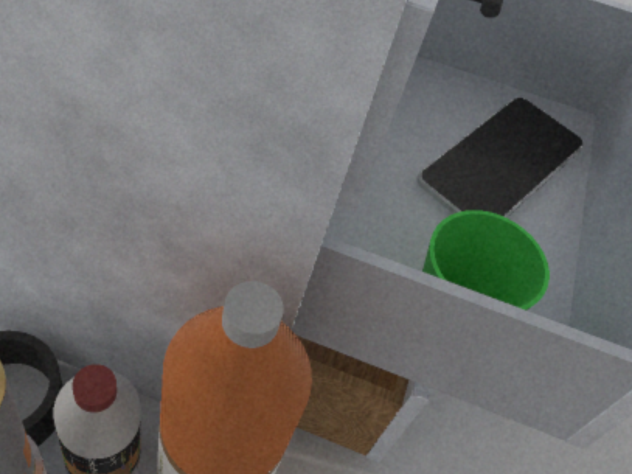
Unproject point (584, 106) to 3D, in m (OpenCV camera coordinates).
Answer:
(0.244, -0.120, 0.723)

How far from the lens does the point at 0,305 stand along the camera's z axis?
0.62 metres

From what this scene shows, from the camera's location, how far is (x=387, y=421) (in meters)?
0.60

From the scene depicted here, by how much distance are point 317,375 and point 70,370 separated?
237 millimetres

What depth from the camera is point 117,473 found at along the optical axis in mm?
584

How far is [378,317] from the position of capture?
492mm

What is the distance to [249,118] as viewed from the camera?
35.5 centimetres

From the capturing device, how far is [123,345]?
0.60 meters

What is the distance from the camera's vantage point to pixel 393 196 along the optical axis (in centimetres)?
62.7

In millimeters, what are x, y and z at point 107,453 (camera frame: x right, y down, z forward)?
(-149, 155, 538)

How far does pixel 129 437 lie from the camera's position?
1.784ft
